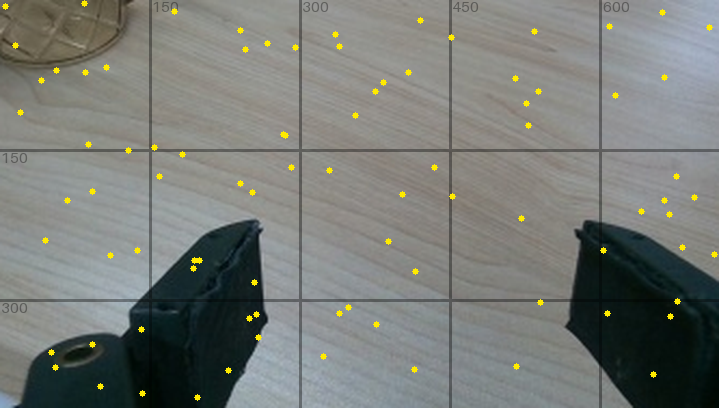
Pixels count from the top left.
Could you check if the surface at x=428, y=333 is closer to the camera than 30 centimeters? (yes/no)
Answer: Yes.
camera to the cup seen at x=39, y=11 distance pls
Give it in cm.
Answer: Roughly 22.3 centimeters.
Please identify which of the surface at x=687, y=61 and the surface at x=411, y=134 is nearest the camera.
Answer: The surface at x=411, y=134.
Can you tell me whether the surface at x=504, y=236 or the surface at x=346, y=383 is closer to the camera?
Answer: The surface at x=346, y=383.
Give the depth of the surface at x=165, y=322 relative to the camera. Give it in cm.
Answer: Roughly 6.5 centimeters.
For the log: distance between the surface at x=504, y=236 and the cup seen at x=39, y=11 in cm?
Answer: Roughly 23.3 centimeters.
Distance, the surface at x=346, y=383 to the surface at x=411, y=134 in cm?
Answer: Roughly 11.9 centimeters.
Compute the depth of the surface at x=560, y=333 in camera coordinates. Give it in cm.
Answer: Roughly 16.8 centimeters.
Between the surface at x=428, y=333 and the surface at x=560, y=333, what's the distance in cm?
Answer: Roughly 4.9 centimeters.
